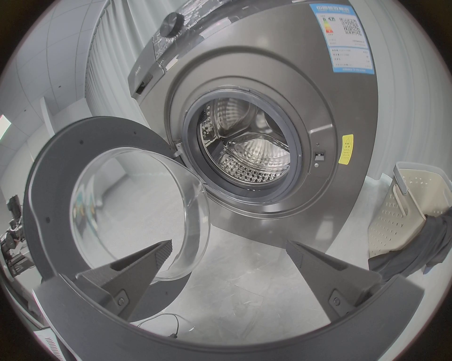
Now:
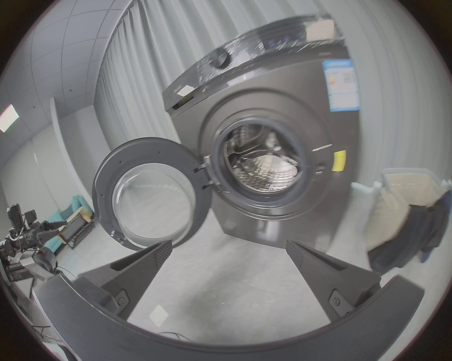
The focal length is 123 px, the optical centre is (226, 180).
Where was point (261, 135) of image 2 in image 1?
[249, 115]
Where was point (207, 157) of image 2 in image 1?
[180, 144]
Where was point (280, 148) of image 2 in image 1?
[271, 130]
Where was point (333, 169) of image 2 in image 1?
[338, 160]
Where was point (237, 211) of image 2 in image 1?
[221, 205]
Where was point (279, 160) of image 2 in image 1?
[271, 145]
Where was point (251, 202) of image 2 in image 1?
[234, 197]
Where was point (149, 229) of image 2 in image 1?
[142, 221]
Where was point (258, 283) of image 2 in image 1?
[245, 282]
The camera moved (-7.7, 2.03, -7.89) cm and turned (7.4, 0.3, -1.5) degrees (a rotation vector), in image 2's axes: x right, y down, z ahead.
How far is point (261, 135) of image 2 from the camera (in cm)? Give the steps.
Same point in image 1: (249, 115)
Lens distortion: too large to triangulate
Depth ≈ 59.0 cm
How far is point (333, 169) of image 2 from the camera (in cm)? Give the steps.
Same point in image 1: (338, 160)
Lens distortion: too large to triangulate
Depth ≈ 25.5 cm
